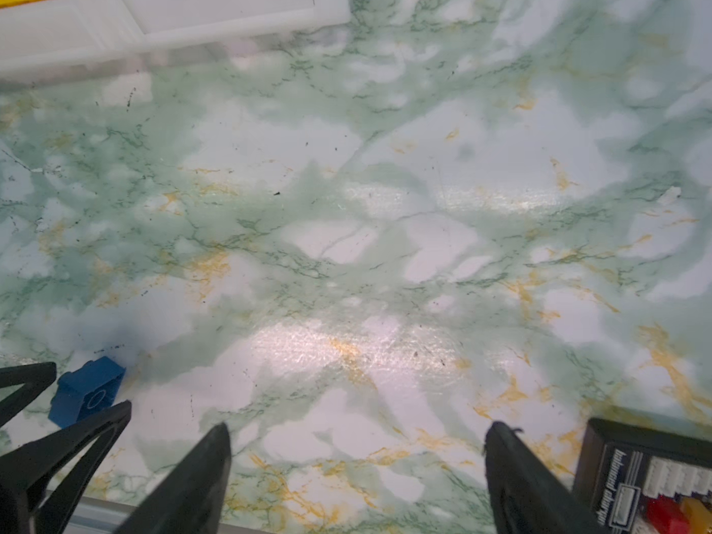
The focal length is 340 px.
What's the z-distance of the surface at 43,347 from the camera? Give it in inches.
10.2 in.
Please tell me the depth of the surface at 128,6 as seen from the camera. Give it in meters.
0.156 m from the camera.
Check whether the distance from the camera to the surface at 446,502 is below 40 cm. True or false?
true
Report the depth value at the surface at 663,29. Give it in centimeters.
It's 15.7 cm away.
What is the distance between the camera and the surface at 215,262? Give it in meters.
That's 0.221 m.
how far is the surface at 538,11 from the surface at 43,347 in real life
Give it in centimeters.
It comes to 38.3 cm.
